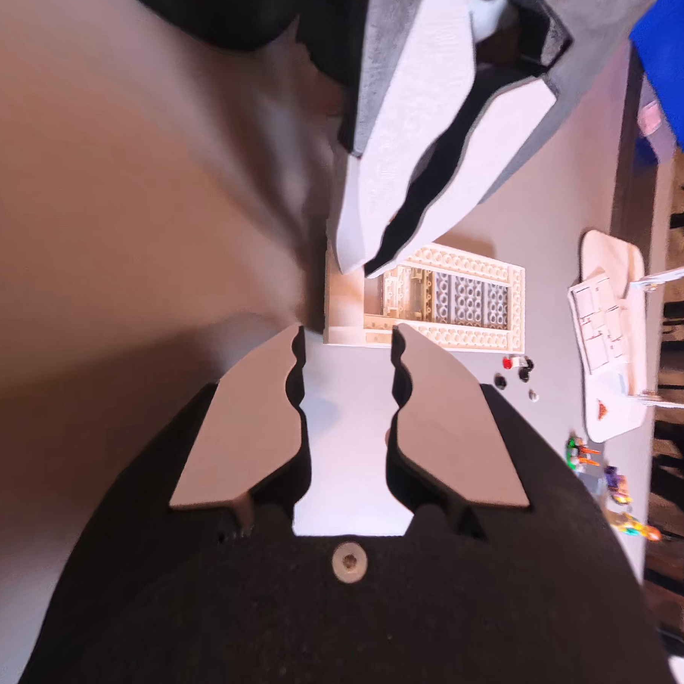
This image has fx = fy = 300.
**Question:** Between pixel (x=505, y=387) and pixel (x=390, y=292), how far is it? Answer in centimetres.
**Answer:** My estimate is 13.9 cm.

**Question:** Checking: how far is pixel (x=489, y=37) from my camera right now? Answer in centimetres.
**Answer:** Somewhere near 10.4 cm.

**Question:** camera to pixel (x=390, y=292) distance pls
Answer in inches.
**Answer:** Somewhere near 7.0 in.

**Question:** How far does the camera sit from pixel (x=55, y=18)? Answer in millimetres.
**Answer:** Depth: 115 mm.

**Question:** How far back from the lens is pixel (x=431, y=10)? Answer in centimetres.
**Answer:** 7.5 cm from the camera.

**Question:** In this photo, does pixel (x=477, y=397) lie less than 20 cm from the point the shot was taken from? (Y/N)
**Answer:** Y

